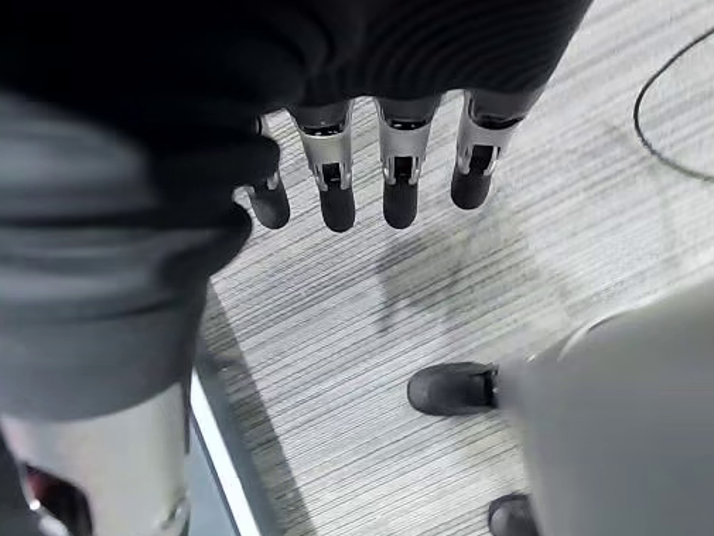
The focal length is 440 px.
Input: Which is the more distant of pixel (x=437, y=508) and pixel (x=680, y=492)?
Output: pixel (x=437, y=508)
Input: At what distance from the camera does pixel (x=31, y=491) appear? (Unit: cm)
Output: 7.3 cm
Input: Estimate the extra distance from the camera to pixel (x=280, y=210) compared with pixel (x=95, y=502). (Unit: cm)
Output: 16.4 cm
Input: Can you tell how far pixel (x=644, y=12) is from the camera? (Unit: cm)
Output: 62.1 cm
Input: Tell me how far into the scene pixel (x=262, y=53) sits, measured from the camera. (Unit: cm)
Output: 6.1 cm
